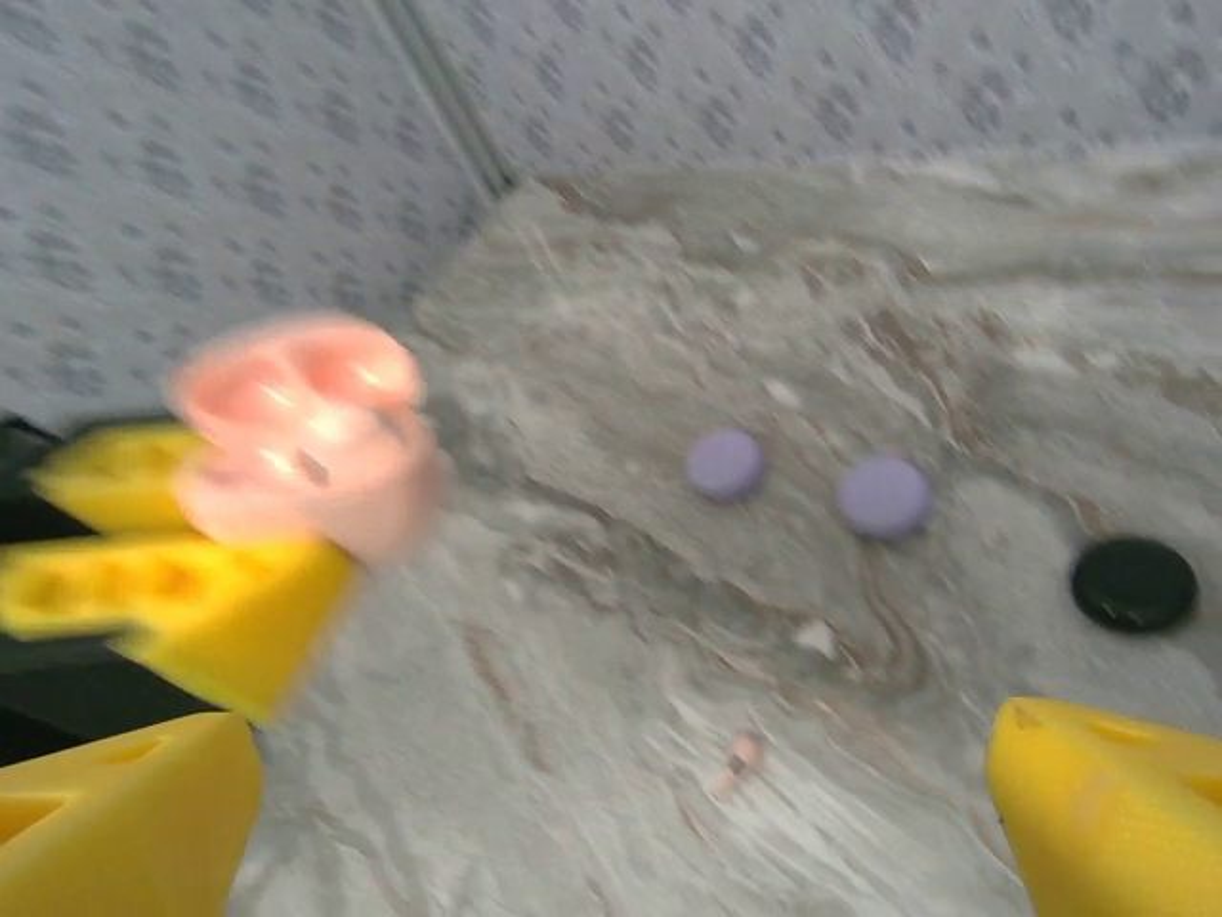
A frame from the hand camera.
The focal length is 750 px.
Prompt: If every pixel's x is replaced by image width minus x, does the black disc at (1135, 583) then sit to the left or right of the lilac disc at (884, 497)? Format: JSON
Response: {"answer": "left"}

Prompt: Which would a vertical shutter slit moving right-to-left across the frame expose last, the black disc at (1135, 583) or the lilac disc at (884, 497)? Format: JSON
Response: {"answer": "the lilac disc"}

